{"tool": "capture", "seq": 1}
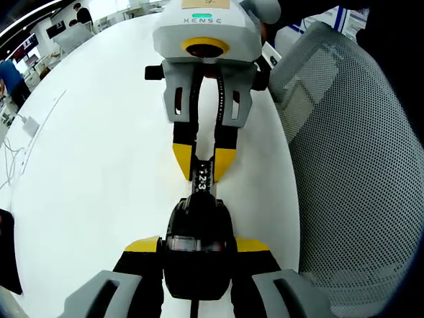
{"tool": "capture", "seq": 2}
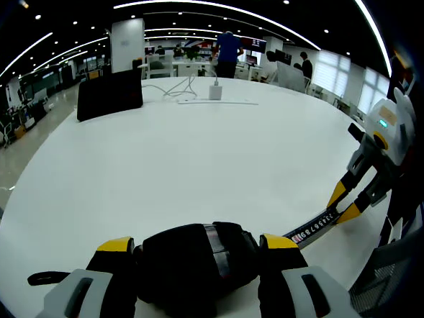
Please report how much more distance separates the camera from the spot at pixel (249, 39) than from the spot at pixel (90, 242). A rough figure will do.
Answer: roughly 3908 millimeters
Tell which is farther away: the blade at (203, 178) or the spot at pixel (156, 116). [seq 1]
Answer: the spot at pixel (156, 116)
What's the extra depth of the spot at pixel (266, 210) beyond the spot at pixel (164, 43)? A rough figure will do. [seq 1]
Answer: roughly 98 millimeters
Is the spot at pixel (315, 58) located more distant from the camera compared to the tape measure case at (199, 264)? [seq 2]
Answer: yes
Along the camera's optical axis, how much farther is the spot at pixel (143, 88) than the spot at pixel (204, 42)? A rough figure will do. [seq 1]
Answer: roughly 191 millimeters
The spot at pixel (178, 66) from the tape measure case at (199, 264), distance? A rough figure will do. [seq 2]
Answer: roughly 3422 millimeters
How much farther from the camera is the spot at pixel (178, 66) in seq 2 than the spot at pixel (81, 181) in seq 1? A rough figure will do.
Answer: 2585 millimeters
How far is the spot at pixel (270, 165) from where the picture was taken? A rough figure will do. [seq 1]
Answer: roughly 201 millimeters
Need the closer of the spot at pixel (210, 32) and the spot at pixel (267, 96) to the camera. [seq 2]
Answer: the spot at pixel (267, 96)
